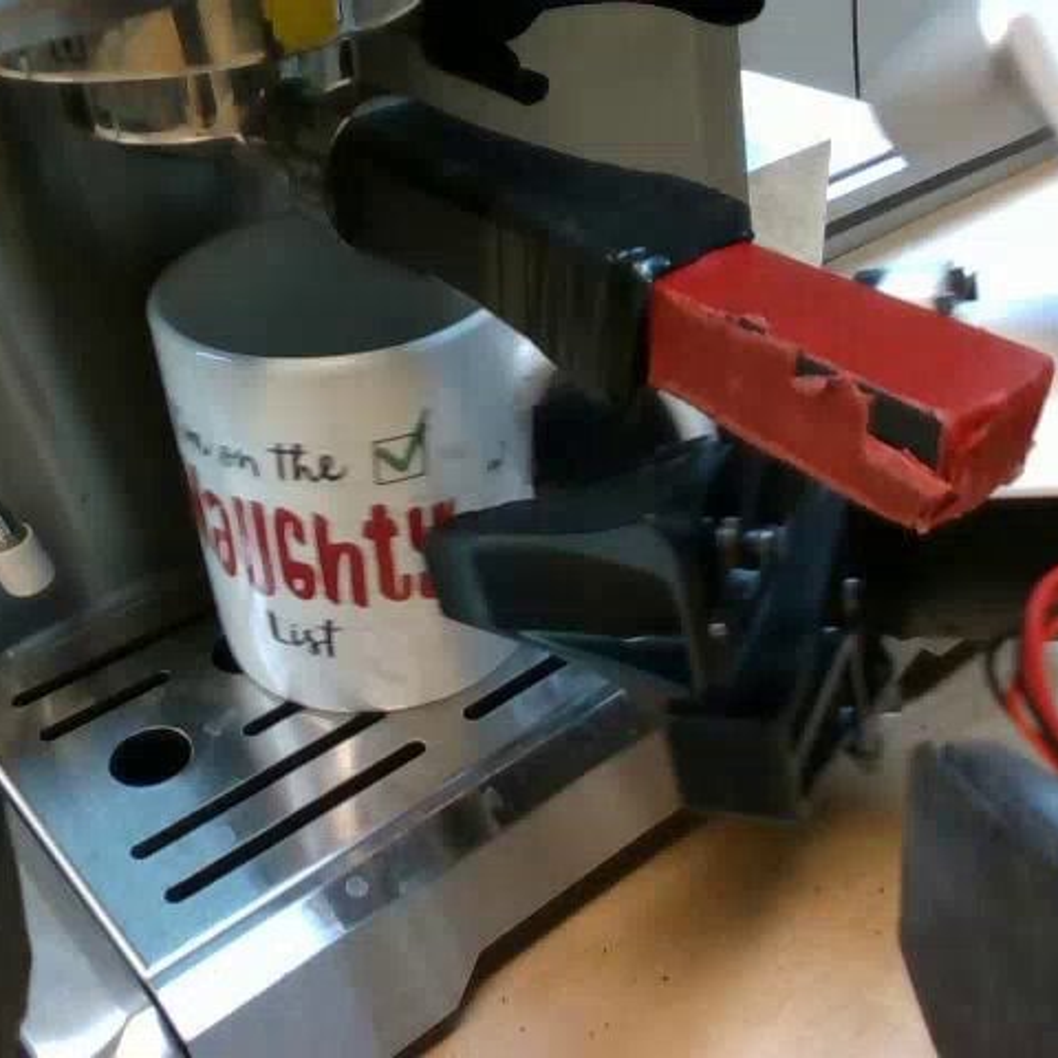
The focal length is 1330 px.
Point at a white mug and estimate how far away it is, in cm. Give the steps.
Location: (351, 406)
Edge pixels: (195, 497), (529, 417)
Size in the image = √((529 - 195)² + (497 - 417)²) = 343 px
Actual size ≈ 7.6 cm
Depth = focal length × actual size / size in the image = 1330 × 7.6 / 343 = 29.5 cm
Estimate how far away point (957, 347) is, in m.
0.154
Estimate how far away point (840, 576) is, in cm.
24.2
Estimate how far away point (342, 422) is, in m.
0.274
